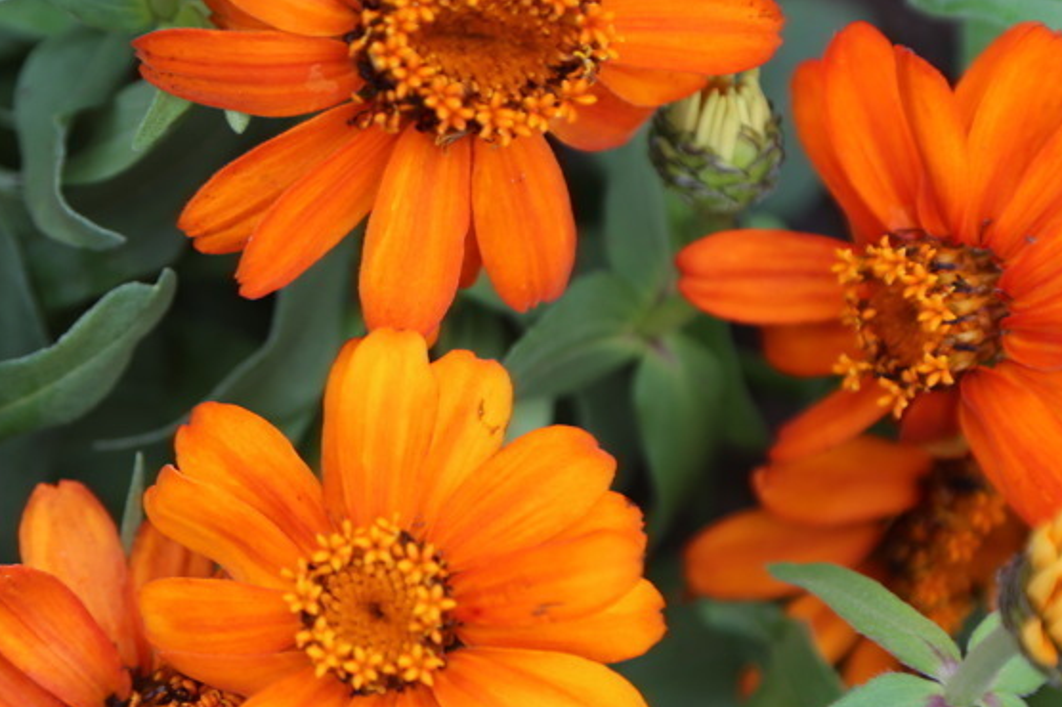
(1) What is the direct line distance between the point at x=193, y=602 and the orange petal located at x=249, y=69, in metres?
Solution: approx 0.044 metres
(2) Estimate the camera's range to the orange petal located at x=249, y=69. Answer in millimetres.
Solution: Maybe 250 millimetres.
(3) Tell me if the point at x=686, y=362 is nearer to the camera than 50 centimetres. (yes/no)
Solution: yes
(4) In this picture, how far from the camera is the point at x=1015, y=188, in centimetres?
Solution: 26.2 centimetres.
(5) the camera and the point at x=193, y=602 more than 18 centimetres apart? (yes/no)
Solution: yes
